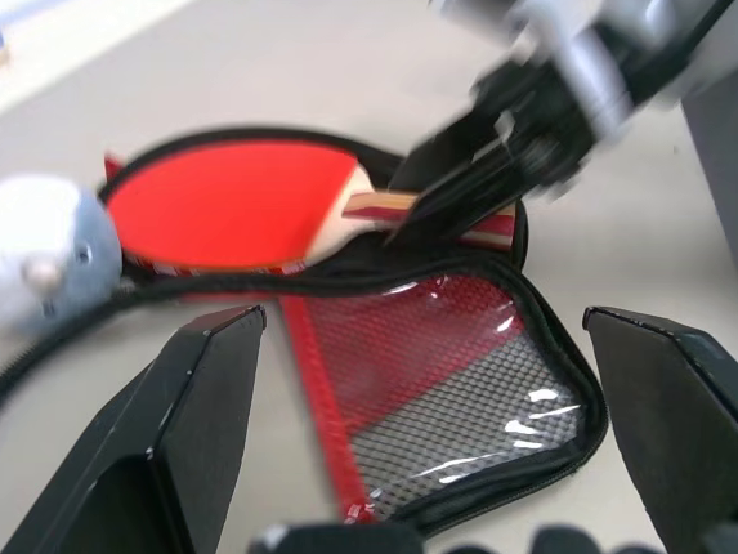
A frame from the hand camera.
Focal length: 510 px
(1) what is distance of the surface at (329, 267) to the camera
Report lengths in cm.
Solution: 28.3cm
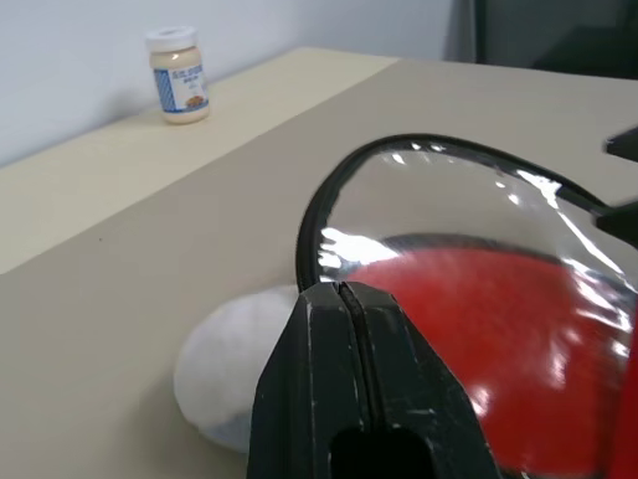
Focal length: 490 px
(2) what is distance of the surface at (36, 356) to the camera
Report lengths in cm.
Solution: 27.7cm
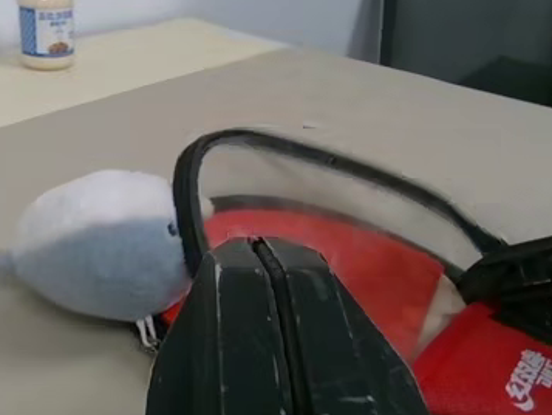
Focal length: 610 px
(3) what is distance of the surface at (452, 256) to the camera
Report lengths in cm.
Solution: 35.6cm
